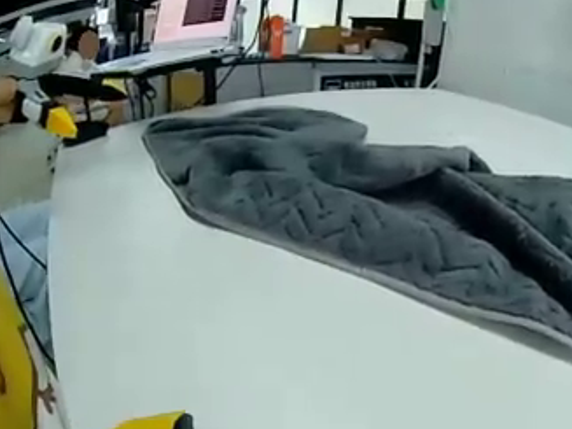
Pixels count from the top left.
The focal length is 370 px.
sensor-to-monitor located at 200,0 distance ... 78 cm
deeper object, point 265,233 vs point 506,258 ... Point 265,233
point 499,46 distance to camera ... 235 cm
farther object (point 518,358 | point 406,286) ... Point 406,286
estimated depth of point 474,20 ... 242 cm
